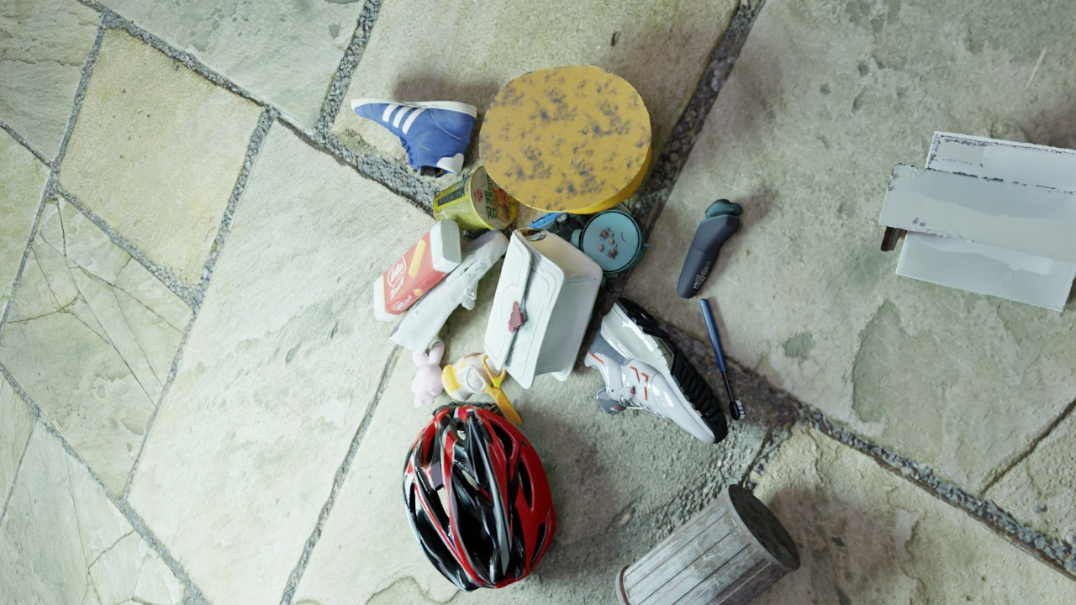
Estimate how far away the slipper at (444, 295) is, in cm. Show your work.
Edge pixels: (505, 236), (403, 347)
Physical span parallel to the image plane ≈ 23.8 cm
Apparent span = sqrt((505 - 403)^2 + (347 - 236)^2) = 151 px
Focal length ≈ 770 px
Distance = focal length * physical span / apparent span = 770 * 23.8 / 151 = 121.4 cm
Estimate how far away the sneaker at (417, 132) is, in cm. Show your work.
Edge pixels: (351, 108), (477, 112)
Physical span parallel to the image plane ≈ 20.7 cm
Apparent span = sqrt((477 - 351)^2 + (112 - 108)^2) = 126 px
Distance = focal length * physical span / apparent span = 770 * 20.7 / 126 = 126.5 cm
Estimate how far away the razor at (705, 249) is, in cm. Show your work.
Edge pixels: (732, 202), (682, 298)
Physical span parallel to the image plane ≈ 14.4 cm
Apparent span = sqrt((732 - 682)^2 + (298 - 202)^2) = 108 px
Distance = focal length * physical span / apparent span = 770 * 14.4 / 108 = 102.7 cm
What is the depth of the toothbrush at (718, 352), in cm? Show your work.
Edge pixels: (705, 298), (739, 419)
Physical span parallel to the image plane ≈ 16.7 cm
Apparent span = sqrt((739 - 705)^2 + (419 - 298)^2) = 126 px
Distance = focal length * physical span / apparent span = 770 * 16.7 / 126 = 102.1 cm
